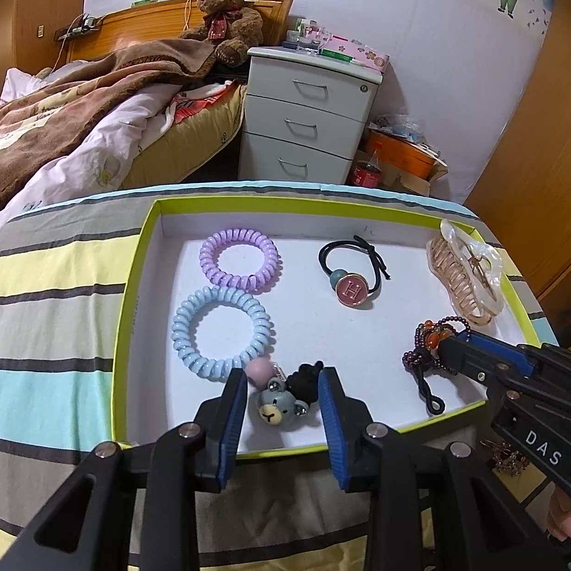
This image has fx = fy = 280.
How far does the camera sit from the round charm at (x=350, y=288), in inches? 6.7
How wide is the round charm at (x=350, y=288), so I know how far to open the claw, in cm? 2.0
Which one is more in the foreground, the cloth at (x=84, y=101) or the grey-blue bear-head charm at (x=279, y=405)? grey-blue bear-head charm
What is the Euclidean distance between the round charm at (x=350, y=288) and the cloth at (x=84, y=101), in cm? 84.4
